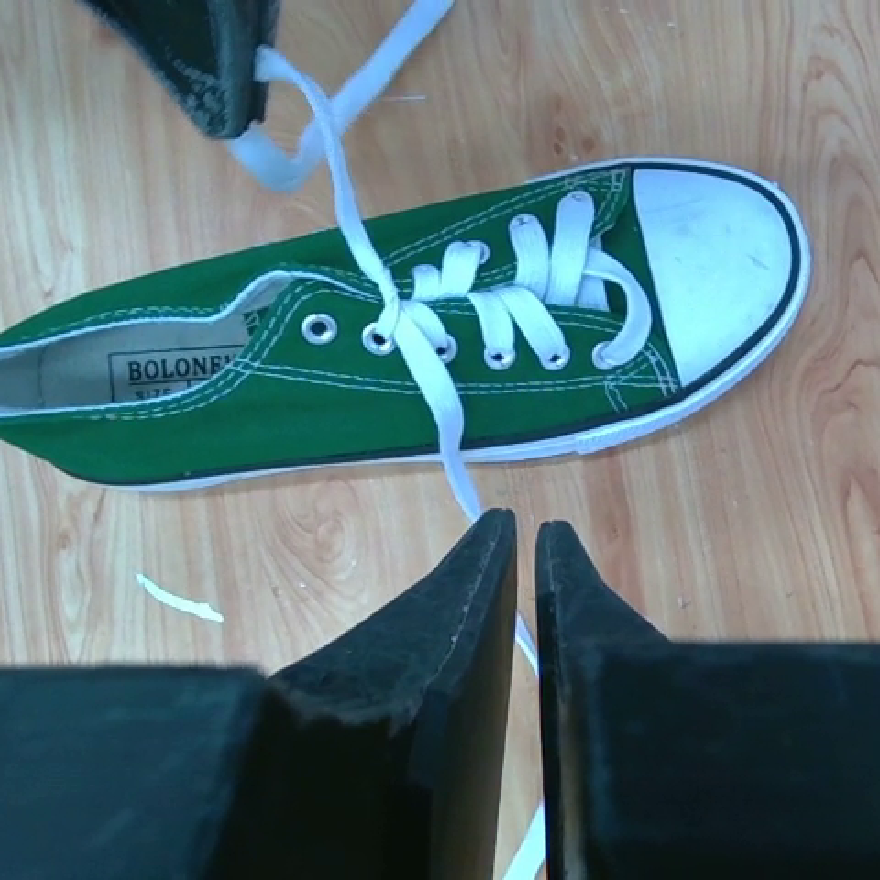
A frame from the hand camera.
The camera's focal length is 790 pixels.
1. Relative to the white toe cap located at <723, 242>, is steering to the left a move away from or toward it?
away from
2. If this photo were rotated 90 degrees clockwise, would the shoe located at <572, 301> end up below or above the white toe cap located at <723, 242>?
above
